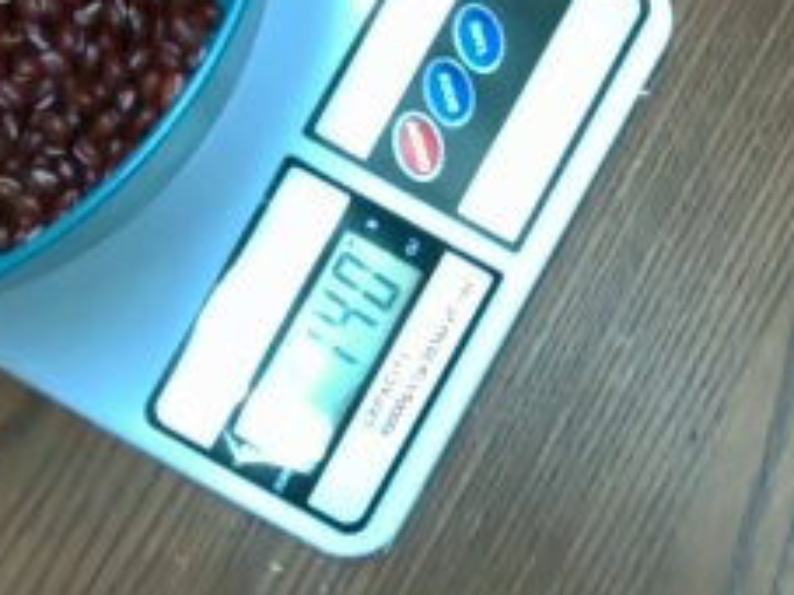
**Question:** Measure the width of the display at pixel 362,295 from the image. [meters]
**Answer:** I'd say 0.020 m.

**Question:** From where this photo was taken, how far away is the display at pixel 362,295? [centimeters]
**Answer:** Maybe 25.6 cm.

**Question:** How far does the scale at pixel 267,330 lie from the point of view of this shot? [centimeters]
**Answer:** Roughly 25.5 cm from the viewpoint.

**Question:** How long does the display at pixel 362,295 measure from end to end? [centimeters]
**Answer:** That's around 5.5 cm.

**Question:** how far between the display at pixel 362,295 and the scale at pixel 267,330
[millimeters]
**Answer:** ~23 mm

